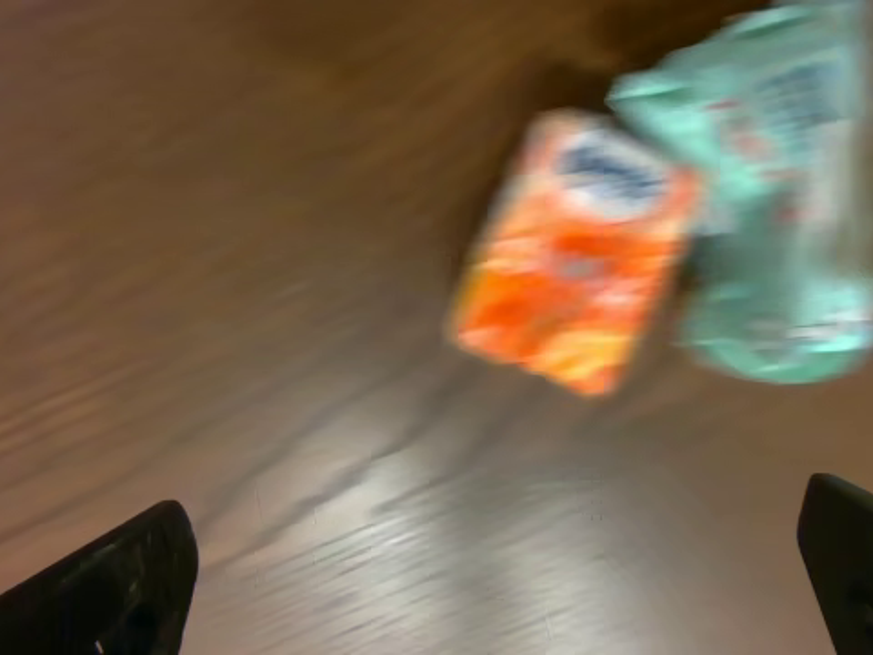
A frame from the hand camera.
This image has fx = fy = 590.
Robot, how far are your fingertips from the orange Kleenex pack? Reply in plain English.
It measures 10.6 centimeters.
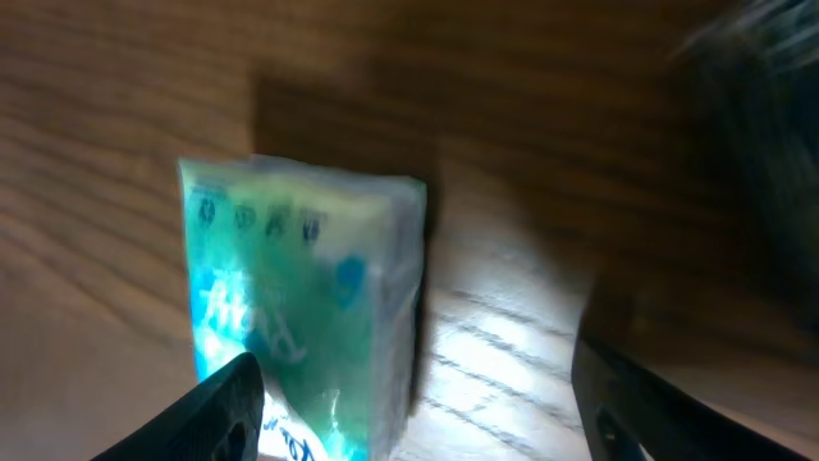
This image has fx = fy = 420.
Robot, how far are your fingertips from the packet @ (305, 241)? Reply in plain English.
It measures 4.1 centimeters.
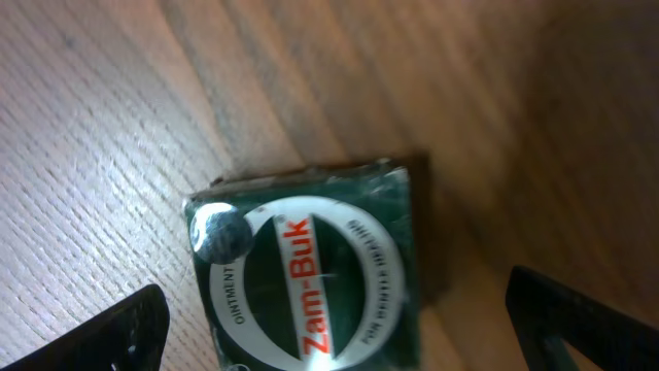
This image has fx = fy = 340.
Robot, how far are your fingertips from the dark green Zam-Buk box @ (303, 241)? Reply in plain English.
It measures 2.0 centimeters.
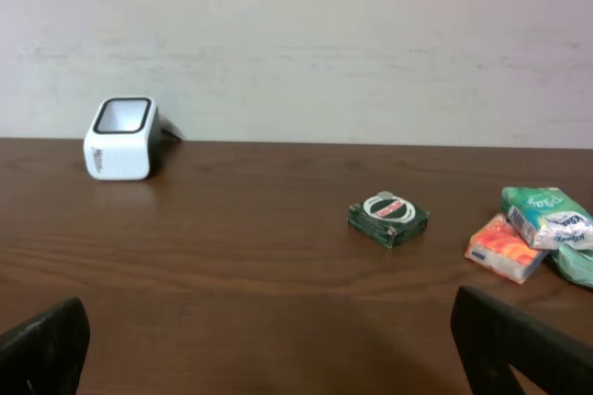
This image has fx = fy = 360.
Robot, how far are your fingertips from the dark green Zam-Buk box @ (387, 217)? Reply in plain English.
It measures 31.9 centimeters.
